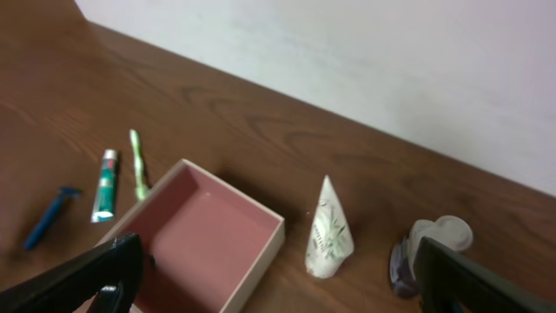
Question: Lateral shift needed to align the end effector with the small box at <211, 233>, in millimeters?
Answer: About 108 mm to the left, I think.

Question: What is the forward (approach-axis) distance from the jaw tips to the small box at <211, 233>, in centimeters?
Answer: 29.9 cm from the fingertips.

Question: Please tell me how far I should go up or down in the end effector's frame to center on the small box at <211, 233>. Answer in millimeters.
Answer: Move 241 mm down.

